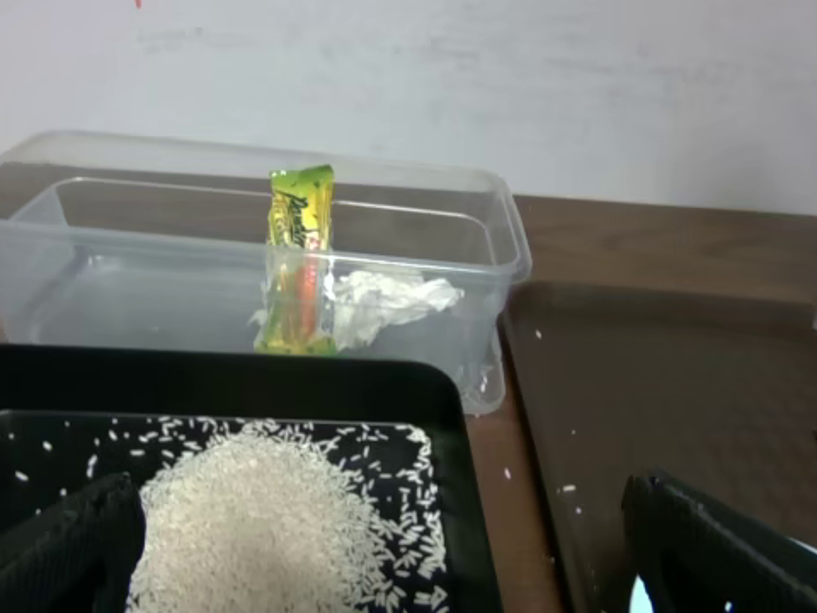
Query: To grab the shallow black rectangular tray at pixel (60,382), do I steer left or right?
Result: Left
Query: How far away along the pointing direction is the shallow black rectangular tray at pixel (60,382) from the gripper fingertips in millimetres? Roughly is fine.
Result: 180 mm
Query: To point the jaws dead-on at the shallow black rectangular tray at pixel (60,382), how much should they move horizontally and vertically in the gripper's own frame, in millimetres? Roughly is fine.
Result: Left: 175 mm, then down: 97 mm
